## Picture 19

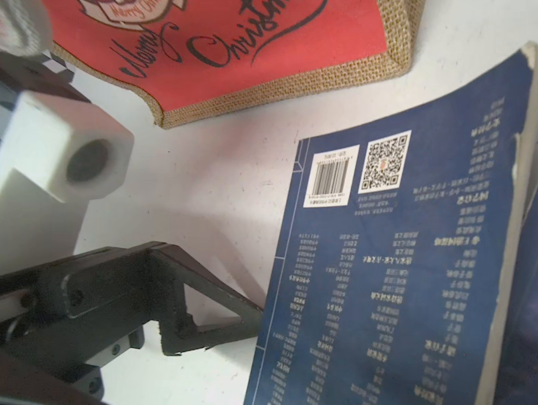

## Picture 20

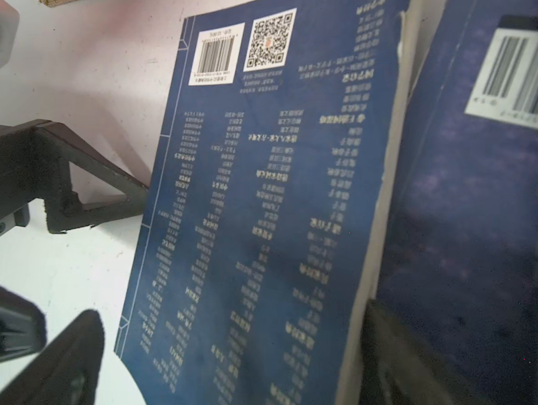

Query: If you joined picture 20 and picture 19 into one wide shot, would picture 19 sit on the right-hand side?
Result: No.
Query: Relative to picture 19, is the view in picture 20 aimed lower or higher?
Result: Lower.
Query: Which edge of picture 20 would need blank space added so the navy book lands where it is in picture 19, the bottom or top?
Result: Top.
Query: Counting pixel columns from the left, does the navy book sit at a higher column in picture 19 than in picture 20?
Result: Yes.
